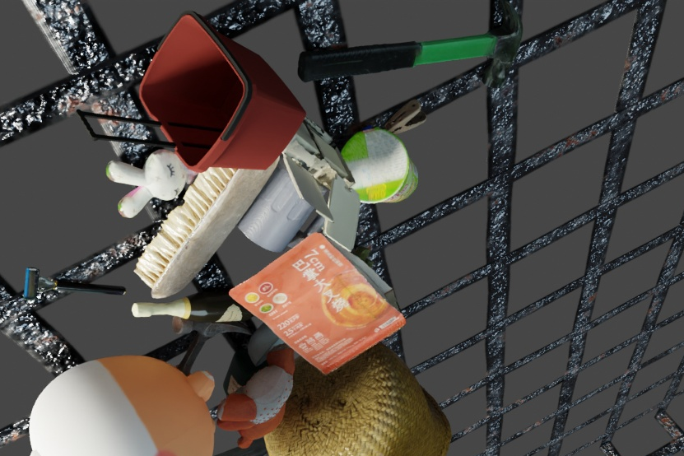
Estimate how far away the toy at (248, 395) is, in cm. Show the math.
Edges: (293, 352), (220, 429)
True size parallel to the image plane ~ 17.1 cm
Size in pixels = sqrt((293 - 220)**2 + (429 - 352)**2) = 106 px
Focal length ~ 760 px
Distance from the camera = focal length * true size / size in pixels = 760 * 17.1 / 106 = 122.6 cm
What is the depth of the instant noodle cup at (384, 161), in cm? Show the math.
Edges: (368, 129), (393, 203)
True size parallel to the image plane ~ 10.6 cm
Size in pixels = sqrt((393 - 368)**2 + (203 - 129)**2) = 78 px
Distance from the camera = focal length * true size / size in pixels = 760 * 10.6 / 78 = 103.3 cm
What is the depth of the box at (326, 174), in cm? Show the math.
Edges: (290, 142), (354, 247)
True size parallel to the image plane ~ 14.8 cm
Size in pixels = sqrt((354 - 290)**2 + (247 - 142)**2) = 123 px
Distance from the camera = focal length * true size / size in pixels = 760 * 14.8 / 123 = 91.4 cm
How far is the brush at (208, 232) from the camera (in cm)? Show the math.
Edges: (246, 170), (152, 297)
True size parallel to the image plane ~ 20.2 cm
Size in pixels = sqrt((246 - 152)**2 + (297 - 170)**2) = 158 px
Distance from the camera = focal length * true size / size in pixels = 760 * 20.2 / 158 = 97.2 cm
